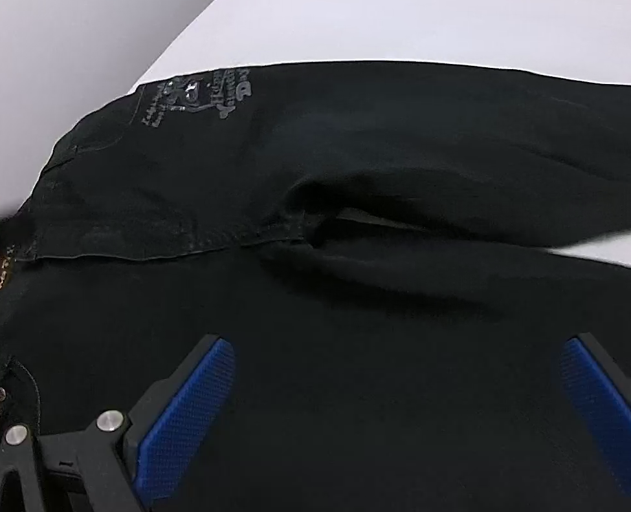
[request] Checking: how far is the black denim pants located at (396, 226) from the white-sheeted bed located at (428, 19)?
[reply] about 31.7cm
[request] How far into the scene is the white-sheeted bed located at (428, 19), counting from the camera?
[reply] about 38.8cm
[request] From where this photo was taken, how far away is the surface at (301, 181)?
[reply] about 22.0cm
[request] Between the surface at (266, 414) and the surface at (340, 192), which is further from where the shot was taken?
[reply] the surface at (340, 192)
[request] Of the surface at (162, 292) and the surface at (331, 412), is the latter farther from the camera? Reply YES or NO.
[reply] NO
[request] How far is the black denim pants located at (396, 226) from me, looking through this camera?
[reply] about 22.2cm
